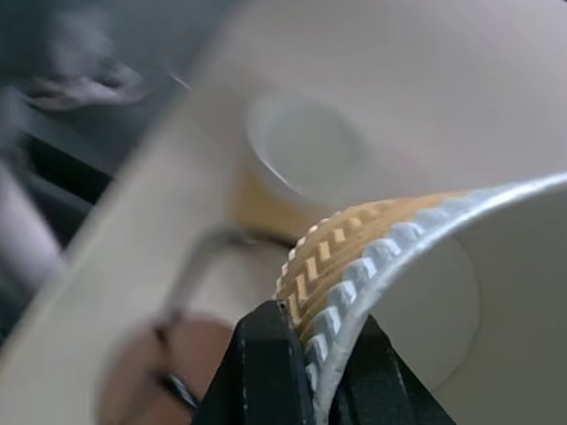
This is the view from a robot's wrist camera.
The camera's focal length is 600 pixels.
**Question:** Can you tell me whether the spot at pixel <307, 261> or the spot at pixel <351, 310> is closer to the camera?
**Answer:** The spot at pixel <351, 310>.

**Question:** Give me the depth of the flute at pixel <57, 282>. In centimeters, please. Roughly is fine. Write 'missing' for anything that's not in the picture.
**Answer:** missing

**Question:** Find any cup wall and give the pixel. Write 'missing' for anything that's not in the picture.
**Answer:** <392, 260>

